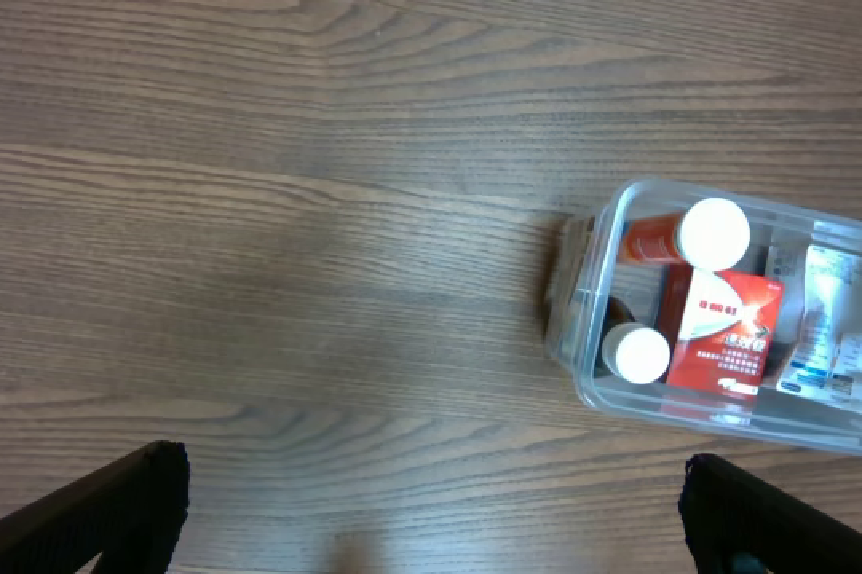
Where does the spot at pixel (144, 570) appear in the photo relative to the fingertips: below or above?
below
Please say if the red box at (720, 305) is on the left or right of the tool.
right
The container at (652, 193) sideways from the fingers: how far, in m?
right by 0.118 metres
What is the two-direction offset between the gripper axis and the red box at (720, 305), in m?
right by 0.196 metres, down by 0.093 metres
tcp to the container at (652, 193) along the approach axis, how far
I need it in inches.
8.0 inches
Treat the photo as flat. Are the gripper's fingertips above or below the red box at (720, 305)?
below
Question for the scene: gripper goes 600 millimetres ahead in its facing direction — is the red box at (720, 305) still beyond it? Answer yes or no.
no
